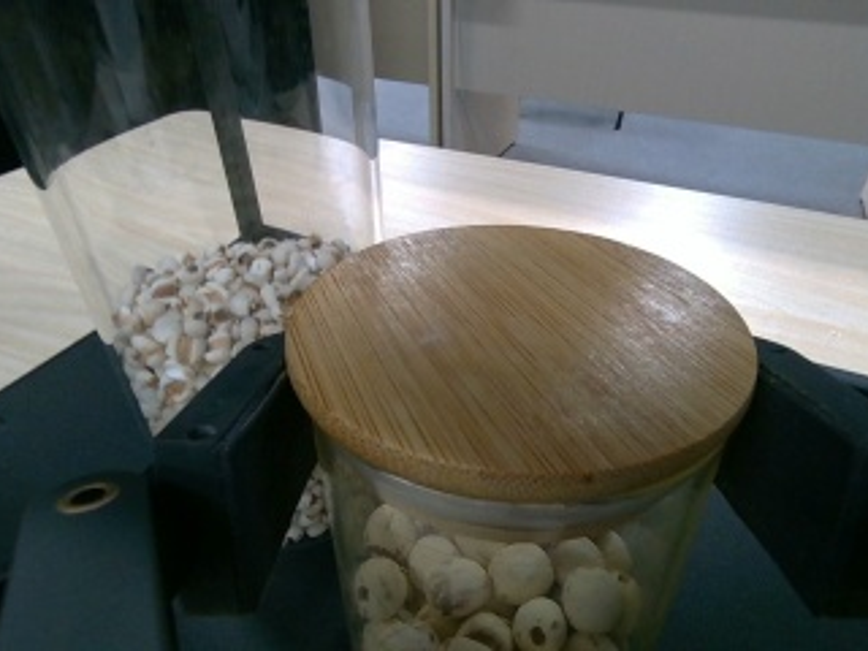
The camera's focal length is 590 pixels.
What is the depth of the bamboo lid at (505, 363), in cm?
8.0
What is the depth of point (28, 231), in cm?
35.4
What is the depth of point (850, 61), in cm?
140.3
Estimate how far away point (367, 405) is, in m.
0.071
